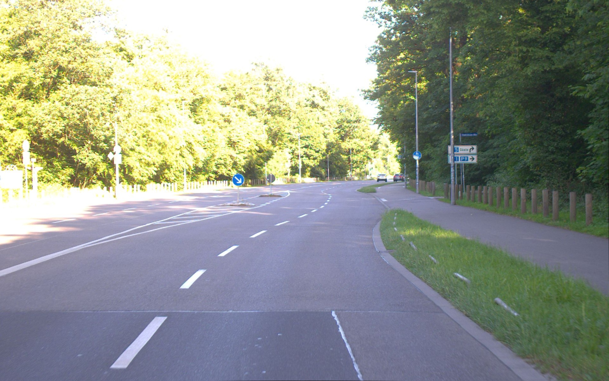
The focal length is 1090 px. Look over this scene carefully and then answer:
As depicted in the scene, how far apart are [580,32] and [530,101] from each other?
8.99 feet

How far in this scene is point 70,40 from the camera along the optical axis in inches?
2935

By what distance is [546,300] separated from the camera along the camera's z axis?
37.4 feet

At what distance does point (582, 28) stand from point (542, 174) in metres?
9.26

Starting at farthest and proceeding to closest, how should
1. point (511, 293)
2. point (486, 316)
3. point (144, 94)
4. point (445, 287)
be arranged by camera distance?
point (144, 94), point (445, 287), point (511, 293), point (486, 316)

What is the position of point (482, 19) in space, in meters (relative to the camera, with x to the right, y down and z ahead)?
(5.45, -5.03, 32.94)

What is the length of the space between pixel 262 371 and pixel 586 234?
59.2 feet

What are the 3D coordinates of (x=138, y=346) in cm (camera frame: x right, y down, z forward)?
(-147, 142, 973)

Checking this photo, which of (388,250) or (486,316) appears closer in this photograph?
(486,316)

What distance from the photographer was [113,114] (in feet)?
250

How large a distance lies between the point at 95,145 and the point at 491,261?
57939mm

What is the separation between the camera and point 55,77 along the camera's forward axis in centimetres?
6902

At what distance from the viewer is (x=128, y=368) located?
8.61m

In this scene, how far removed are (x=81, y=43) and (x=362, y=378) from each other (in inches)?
2466

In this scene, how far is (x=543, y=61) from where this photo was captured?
3428 cm

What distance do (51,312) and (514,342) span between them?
5214 millimetres

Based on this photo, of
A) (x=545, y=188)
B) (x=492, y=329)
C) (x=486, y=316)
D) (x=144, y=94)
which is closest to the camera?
(x=492, y=329)

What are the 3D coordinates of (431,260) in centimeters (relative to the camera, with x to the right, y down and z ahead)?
(198, 113, 1671)

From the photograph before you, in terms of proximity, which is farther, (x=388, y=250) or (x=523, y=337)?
(x=388, y=250)

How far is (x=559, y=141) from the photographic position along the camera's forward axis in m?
35.8

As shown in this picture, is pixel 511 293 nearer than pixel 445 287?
Yes

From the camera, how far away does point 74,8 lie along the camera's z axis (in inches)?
2798

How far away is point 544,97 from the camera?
35539 millimetres
